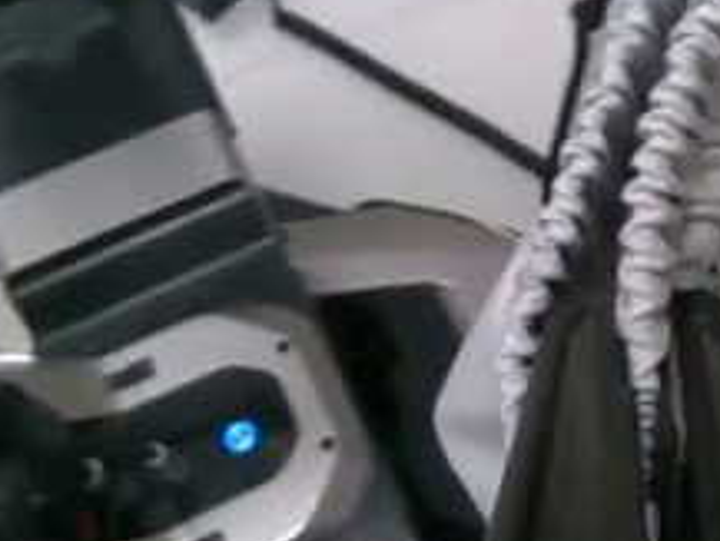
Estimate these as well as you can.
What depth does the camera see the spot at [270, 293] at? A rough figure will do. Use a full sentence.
The depth at the spot at [270, 293] is 63 cm.
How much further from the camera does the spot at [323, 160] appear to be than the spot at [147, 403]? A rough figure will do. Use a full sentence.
The spot at [323, 160] sits deeper in the scene than the spot at [147, 403], by 61 cm.
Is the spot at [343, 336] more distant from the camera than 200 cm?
No
